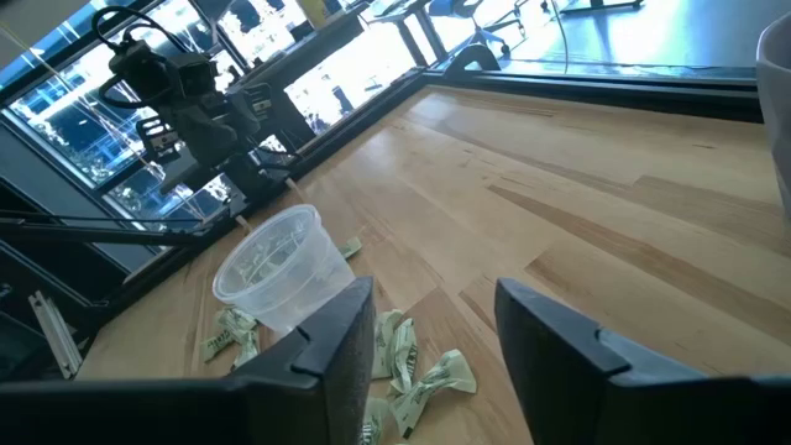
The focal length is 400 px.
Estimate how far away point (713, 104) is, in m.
0.295
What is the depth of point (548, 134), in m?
0.401
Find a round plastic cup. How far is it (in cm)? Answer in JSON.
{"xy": [284, 271], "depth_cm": 28.0}
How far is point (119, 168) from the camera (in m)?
2.696
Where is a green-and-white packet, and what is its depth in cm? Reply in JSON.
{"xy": [449, 375], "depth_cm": 24.0}
